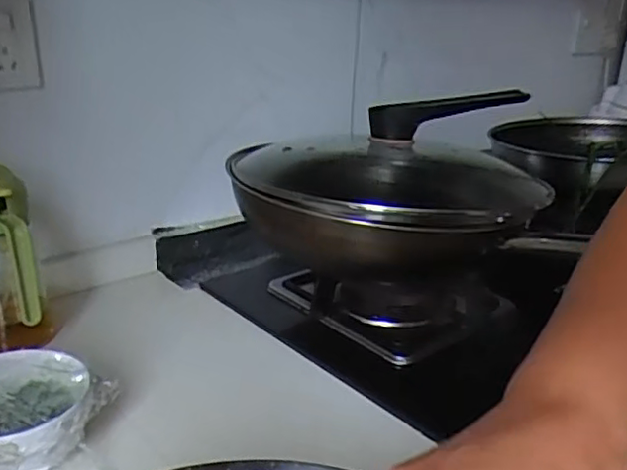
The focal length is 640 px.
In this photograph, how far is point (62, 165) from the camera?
4.014ft

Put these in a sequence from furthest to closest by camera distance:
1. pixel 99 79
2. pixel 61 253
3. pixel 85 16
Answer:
pixel 99 79
pixel 85 16
pixel 61 253

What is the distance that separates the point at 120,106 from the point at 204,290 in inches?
18.53

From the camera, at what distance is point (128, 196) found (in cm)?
127.2

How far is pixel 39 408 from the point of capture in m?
0.465

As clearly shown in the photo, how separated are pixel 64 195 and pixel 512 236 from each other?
3.168 feet

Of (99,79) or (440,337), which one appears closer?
(440,337)

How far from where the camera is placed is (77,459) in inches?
18.60

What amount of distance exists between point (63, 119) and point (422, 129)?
2.403ft

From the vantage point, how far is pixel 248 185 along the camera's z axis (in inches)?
23.92

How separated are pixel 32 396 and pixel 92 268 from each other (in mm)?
323

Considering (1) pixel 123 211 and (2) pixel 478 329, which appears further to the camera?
(1) pixel 123 211

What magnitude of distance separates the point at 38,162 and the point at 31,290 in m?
0.709

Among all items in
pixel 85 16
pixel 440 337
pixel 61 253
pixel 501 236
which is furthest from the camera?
pixel 85 16

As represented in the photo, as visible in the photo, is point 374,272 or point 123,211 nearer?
point 374,272

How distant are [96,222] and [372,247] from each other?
0.913 metres

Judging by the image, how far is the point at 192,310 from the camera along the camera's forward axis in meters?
0.770

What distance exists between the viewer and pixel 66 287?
76.1 centimetres

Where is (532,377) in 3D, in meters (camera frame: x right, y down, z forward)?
(0.088, 0.058, 0.254)

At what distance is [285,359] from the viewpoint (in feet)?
2.193

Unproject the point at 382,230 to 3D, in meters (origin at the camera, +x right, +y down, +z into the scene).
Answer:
(0.059, -0.004, 0.543)

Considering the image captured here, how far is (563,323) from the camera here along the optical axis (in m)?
0.268

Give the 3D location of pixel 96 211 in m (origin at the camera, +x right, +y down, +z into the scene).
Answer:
(-0.445, -0.048, 1.310)
